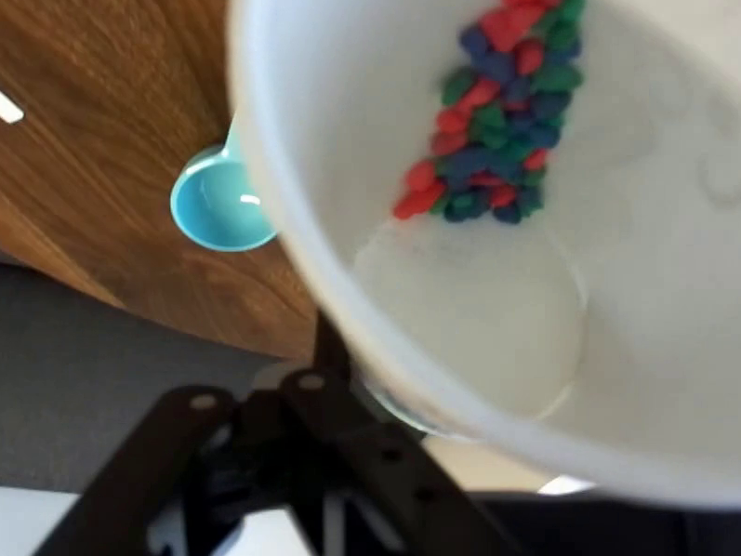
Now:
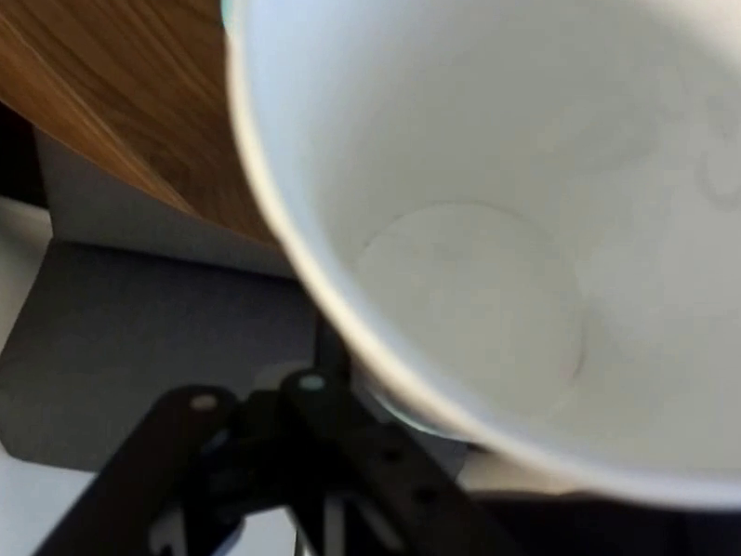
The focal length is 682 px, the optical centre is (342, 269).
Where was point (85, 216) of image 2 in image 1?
out of view
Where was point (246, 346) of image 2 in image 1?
[137, 362]
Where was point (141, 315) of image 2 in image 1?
[30, 331]
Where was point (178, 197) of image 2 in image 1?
[110, 294]
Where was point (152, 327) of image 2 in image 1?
[42, 344]
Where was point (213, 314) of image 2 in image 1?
[104, 331]
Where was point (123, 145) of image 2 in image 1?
[67, 258]
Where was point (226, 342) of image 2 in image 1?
[117, 358]
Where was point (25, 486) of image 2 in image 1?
out of view
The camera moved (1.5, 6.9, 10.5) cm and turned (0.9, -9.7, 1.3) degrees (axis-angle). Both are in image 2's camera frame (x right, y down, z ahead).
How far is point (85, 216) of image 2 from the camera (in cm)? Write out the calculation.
Same point in image 1: out of view, so can't triangulate
Depth: about 139.5 cm
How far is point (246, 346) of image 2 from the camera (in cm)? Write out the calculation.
Same point in image 1: (137, 362)
Lens distortion: small
Corrected for the turn = (137, 362) rotated by (-0.9, 9.7, -1.3) degrees = (260, 373)
Parallax in y = 373 - 346 = 27 px
Pixels from centre = 373 - 269 = 104 px
Depth = (focal length * move down - pixels from centre * move ahead) / parallax = (682 * 6.9 - 104 * 10.5) / 27 = (4705.8 - 1092) / 27 = 3613.8 / 27 = 133.8 cm
